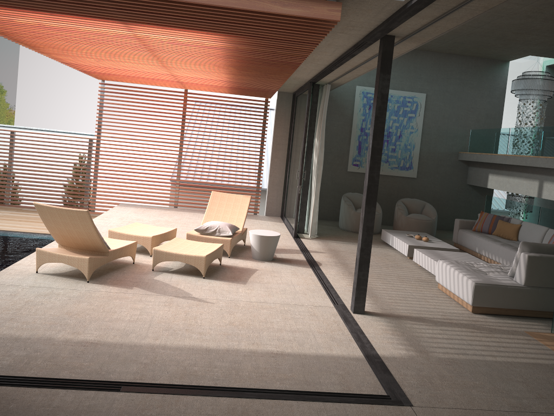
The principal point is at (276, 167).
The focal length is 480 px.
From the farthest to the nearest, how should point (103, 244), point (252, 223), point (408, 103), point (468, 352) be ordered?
point (408, 103)
point (252, 223)
point (103, 244)
point (468, 352)

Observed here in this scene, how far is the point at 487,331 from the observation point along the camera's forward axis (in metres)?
4.95

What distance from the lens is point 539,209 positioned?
9.77m

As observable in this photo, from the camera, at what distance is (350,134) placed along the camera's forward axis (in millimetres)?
11484

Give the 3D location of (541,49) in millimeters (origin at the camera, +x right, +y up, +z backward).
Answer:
(5671, 2541, -10239)

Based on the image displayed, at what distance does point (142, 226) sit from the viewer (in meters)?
7.33

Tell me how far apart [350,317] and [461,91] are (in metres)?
8.42

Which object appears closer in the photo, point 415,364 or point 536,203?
point 415,364

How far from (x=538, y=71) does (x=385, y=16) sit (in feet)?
28.2

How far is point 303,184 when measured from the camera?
940cm

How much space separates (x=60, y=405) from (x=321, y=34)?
3.54 m

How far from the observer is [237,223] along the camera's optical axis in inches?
304

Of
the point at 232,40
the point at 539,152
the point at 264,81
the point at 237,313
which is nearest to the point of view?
the point at 237,313

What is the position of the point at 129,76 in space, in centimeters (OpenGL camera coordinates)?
(-294, 182, -949)

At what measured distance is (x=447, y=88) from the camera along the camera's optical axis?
1164 cm

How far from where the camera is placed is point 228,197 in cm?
806

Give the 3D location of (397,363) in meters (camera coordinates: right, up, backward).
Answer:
(1.01, -1.63, -3.97)

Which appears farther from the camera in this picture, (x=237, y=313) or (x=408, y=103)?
(x=408, y=103)

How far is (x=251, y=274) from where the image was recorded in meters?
6.28

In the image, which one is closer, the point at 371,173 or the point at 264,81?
the point at 371,173

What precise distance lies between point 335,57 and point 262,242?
2.81 metres

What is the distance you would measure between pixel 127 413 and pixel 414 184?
9.85 metres

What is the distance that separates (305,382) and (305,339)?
79 cm
